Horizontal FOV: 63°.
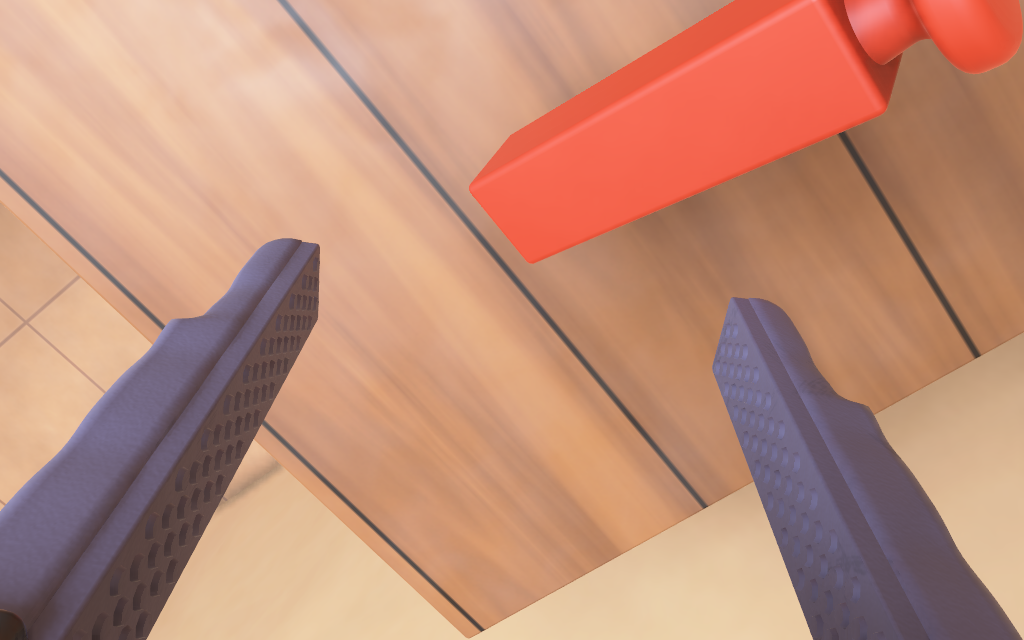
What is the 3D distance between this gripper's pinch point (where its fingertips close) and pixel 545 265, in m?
0.14

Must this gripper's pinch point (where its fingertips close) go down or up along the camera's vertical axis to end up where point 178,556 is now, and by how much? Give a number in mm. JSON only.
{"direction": "down", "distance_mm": 32}

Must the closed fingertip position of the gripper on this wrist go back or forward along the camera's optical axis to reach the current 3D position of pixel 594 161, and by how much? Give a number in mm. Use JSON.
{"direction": "forward", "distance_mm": 26}

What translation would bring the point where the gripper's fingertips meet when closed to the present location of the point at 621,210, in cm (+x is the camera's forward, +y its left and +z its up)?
(3.3, -2.4, 2.4)

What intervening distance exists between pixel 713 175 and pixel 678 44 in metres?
0.03

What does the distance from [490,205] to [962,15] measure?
11.5cm

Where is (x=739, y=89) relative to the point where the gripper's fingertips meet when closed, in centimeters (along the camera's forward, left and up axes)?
(-0.1, -4.4, 4.3)

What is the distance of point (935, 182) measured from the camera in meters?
0.29

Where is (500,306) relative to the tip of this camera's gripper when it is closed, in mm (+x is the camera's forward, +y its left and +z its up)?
(145, 6, 2)

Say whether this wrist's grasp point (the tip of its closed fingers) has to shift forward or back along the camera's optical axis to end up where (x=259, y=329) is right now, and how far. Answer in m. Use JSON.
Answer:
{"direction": "back", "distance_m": 0.039}

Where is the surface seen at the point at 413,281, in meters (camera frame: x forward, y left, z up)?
(0.310, 0.036, 0.014)

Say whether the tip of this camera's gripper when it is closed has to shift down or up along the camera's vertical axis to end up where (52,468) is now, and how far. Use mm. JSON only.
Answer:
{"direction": "down", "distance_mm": 19}

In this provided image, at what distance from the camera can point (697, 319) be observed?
0.31 meters

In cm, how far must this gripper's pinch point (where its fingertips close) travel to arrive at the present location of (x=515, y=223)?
5.5

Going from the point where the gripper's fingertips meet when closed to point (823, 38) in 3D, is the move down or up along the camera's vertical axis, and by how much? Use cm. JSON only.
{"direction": "up", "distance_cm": 4.9}

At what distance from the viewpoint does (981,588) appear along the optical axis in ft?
0.32

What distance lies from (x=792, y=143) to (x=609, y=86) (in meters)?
0.05

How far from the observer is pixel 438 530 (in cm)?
36.1

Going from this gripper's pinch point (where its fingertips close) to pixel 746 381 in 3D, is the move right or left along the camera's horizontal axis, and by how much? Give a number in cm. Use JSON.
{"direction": "right", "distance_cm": 4.0}

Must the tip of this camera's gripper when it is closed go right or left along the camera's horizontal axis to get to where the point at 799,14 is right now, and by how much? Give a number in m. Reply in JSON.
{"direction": "right", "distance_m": 0.050}
